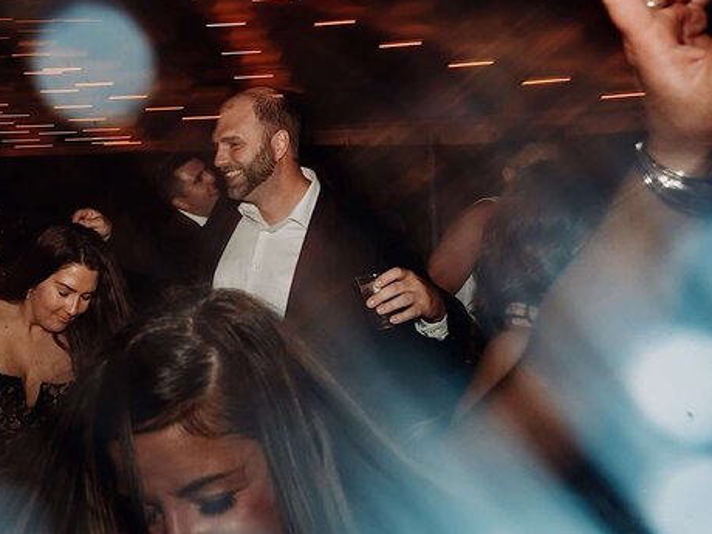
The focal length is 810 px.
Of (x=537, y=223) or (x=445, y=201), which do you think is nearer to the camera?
(x=537, y=223)

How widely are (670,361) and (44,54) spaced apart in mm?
9103

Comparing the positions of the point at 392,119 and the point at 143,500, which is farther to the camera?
the point at 392,119

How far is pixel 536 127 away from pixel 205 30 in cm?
317

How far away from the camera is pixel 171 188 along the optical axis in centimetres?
452

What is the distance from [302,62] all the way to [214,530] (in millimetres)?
7345

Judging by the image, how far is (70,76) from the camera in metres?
9.82

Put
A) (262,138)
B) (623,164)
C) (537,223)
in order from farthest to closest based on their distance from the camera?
(262,138) → (537,223) → (623,164)

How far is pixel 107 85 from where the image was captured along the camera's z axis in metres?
10.0

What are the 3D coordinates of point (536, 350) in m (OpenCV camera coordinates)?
(0.26, 0.12, 1.19)

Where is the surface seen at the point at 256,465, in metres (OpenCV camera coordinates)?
(-0.16, 0.32, 1.28)

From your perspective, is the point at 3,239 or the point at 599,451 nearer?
the point at 599,451

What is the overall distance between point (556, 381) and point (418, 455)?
0.32m

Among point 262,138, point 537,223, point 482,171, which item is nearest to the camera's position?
point 537,223

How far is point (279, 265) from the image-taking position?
3.25 meters

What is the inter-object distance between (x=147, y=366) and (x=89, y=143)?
30.9 feet

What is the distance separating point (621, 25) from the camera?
956 millimetres

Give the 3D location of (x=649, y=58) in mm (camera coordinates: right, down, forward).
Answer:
(328, -233, 935)

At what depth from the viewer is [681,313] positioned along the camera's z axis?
111 cm

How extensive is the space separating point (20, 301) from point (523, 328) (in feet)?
6.41

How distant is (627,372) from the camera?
113 cm

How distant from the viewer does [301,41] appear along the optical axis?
24.5ft

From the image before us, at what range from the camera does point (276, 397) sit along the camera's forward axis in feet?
4.35
